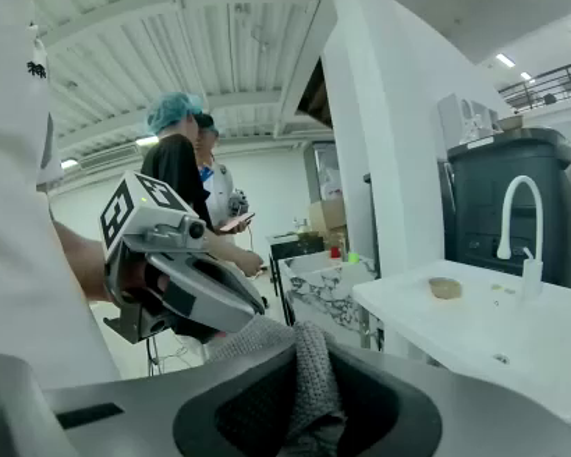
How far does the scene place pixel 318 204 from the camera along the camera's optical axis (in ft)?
6.440

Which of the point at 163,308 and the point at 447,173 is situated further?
the point at 447,173

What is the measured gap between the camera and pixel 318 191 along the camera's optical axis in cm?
271.3

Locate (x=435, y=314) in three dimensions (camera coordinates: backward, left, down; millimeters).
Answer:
(-497, -438, 253)

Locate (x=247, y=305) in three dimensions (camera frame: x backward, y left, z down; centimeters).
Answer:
(-15.2, 3.0, 5.7)

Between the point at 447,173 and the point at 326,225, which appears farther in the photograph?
the point at 326,225

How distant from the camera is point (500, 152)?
0.564 metres

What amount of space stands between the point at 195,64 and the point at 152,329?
259.6 centimetres

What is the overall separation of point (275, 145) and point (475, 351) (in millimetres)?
3796

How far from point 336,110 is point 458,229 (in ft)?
4.505

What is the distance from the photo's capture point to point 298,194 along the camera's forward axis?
371.1 cm

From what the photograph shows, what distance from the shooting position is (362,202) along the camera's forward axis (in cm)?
171.1

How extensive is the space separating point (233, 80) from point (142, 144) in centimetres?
165.5

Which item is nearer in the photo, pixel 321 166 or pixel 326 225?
pixel 326 225

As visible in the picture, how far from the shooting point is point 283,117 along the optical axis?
3086mm

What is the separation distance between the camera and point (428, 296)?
0.590 metres

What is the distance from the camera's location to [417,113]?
2.472 ft
